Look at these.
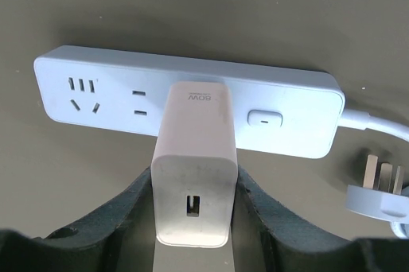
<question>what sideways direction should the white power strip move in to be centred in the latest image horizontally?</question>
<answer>left</answer>
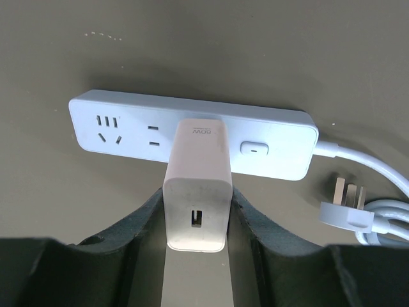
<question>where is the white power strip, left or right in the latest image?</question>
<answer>right</answer>
